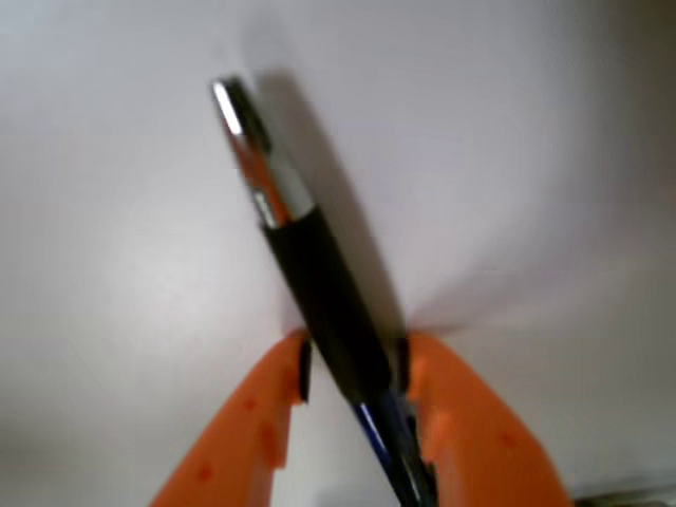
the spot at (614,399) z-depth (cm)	10
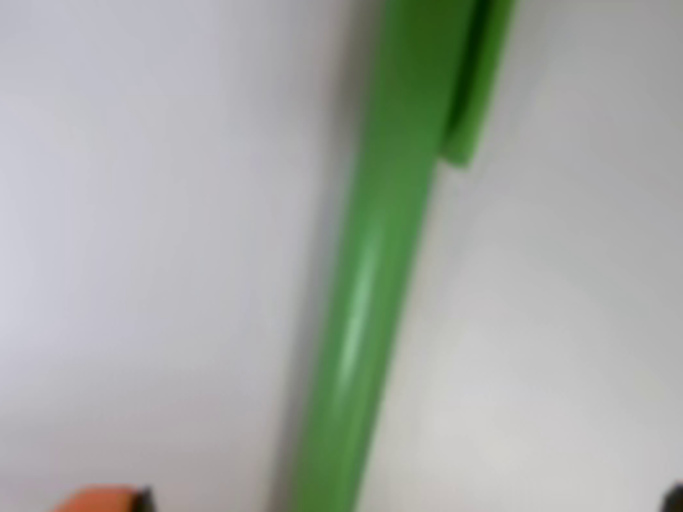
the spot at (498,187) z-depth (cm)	10
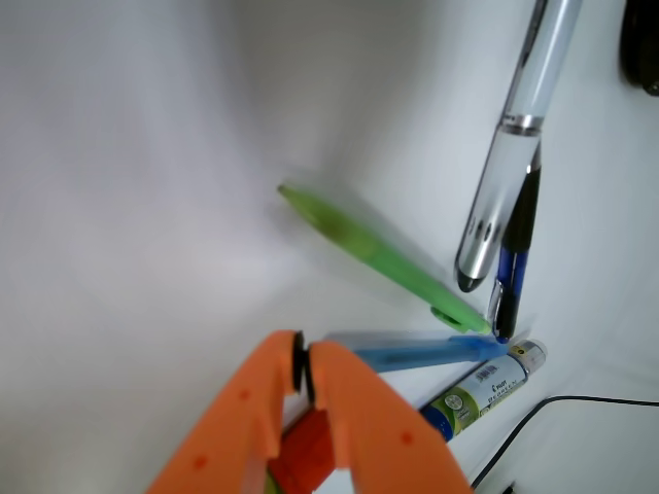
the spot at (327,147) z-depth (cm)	7
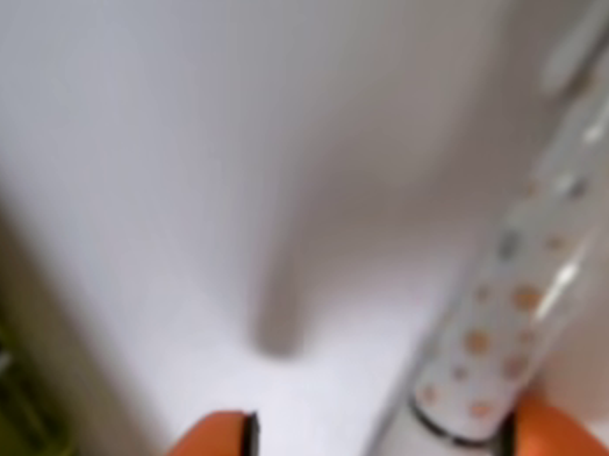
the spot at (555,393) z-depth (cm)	11
